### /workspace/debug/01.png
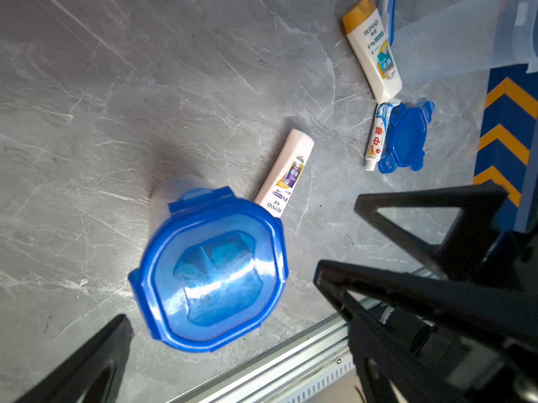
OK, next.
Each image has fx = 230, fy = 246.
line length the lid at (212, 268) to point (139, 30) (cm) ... 21.4
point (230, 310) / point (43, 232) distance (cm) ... 20.0
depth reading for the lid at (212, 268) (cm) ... 11.2
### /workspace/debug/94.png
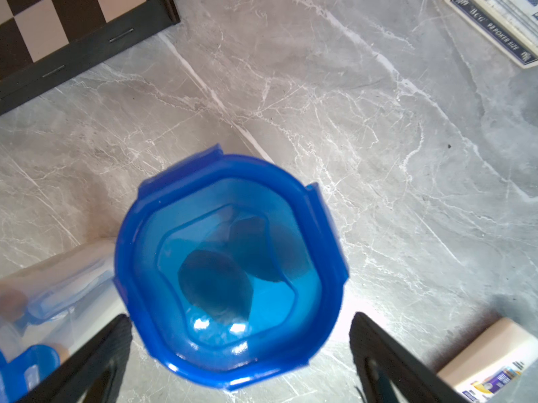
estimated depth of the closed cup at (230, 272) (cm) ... 8.3
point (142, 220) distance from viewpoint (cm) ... 7.6
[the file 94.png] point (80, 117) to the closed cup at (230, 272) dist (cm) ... 23.7
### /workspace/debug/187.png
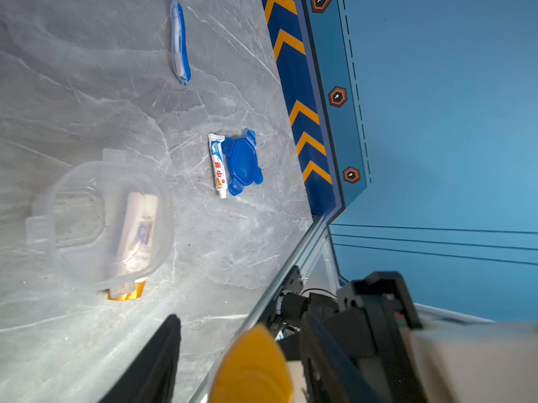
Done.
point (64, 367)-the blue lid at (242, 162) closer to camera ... point (64, 367)
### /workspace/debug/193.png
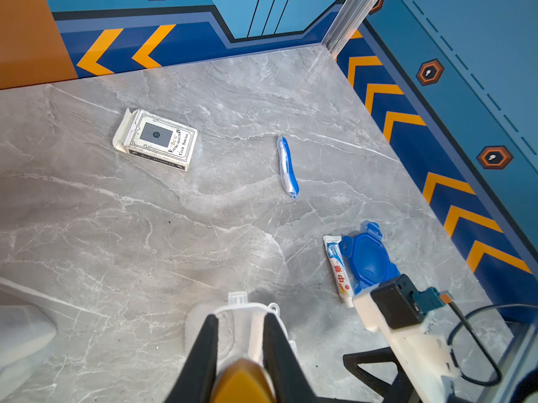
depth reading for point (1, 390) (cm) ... 18.8
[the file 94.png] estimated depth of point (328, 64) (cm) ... 21.0
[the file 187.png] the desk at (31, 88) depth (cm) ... 19.0
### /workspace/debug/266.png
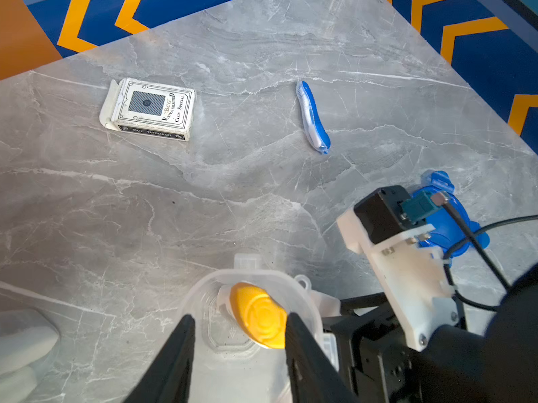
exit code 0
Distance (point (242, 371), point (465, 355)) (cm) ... 17.7
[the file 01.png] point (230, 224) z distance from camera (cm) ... 11.6
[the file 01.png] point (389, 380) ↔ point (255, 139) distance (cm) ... 23.3
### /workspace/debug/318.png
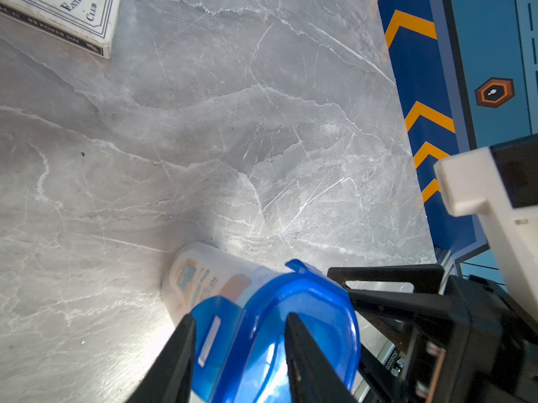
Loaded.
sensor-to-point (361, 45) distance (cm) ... 38.2
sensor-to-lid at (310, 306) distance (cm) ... 10.9
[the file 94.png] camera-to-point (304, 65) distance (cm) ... 20.9
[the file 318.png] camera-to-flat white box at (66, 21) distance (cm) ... 14.3
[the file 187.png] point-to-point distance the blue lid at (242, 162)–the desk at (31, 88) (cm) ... 29.5
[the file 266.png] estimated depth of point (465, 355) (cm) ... 13.4
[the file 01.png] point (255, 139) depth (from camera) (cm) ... 26.9
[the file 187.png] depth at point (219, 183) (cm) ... 36.9
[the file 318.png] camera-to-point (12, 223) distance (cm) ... 13.9
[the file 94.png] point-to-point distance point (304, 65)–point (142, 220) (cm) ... 19.6
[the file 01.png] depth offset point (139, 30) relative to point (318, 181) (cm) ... -13.7
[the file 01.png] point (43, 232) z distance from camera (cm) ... 18.6
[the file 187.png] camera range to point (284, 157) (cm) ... 56.8
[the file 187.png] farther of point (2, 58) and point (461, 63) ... point (461, 63)
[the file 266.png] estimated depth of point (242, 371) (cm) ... 22.2
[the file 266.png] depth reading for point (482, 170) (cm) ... 36.5
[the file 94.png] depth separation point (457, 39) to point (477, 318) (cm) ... 3.8
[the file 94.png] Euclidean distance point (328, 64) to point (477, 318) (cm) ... 27.3
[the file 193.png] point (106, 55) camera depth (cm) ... 32.8
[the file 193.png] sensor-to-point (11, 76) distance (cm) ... 27.2
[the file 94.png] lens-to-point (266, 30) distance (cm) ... 20.3
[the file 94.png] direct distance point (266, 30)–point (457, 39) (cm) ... 16.3
